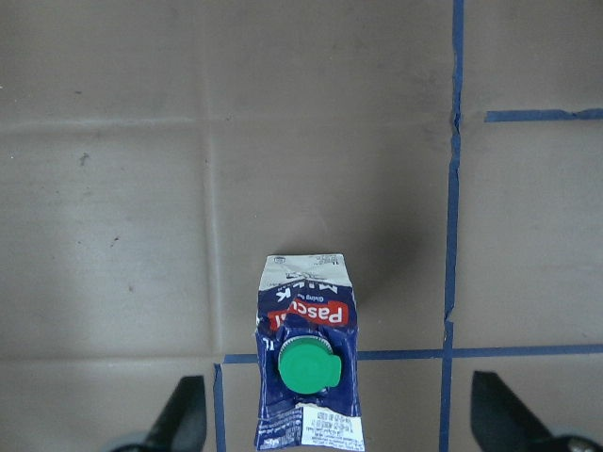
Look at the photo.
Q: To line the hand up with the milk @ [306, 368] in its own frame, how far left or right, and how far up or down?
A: left by 0.011 m / down by 0.030 m
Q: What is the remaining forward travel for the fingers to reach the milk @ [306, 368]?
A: 0.082 m
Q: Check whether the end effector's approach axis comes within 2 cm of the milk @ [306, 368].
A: no
